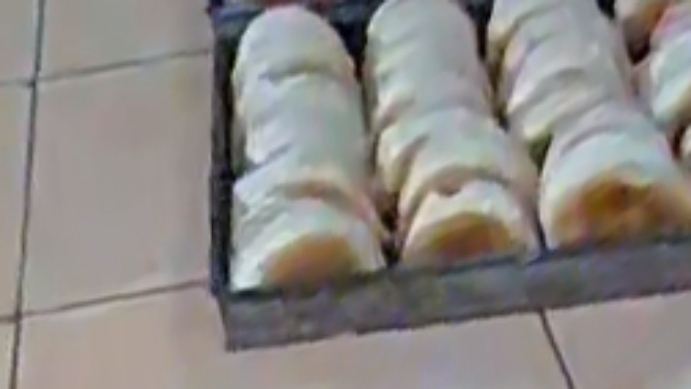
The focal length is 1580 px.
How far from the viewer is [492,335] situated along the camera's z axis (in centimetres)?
113.7

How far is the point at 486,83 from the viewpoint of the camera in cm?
132.8

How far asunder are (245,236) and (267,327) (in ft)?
0.230

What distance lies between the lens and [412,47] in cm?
134.6

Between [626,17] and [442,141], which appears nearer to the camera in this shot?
[442,141]

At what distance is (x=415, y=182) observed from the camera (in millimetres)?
1209

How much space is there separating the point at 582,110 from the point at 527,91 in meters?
0.051

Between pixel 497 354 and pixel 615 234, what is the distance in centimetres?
13.0

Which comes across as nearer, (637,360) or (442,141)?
(637,360)

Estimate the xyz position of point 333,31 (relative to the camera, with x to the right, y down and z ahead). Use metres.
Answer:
(-0.011, -0.149, 1.453)

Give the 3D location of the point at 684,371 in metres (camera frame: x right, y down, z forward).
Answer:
(0.241, 0.126, 1.112)

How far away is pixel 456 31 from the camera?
1.368 metres

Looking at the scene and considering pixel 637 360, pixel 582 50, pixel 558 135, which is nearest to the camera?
pixel 637 360

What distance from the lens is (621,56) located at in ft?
4.476

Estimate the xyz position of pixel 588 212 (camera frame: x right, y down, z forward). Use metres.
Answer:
(0.180, 0.013, 1.169)

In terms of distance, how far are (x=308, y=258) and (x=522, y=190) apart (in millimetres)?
168

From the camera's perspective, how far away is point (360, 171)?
127.0 cm

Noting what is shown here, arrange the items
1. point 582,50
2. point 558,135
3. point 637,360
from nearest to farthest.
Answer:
point 637,360
point 558,135
point 582,50

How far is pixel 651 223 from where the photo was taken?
116.2 cm

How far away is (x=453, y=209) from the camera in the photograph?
1.173 meters

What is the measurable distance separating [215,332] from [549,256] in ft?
0.821

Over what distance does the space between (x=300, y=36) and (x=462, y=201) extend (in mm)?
316

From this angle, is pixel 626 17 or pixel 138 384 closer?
pixel 138 384
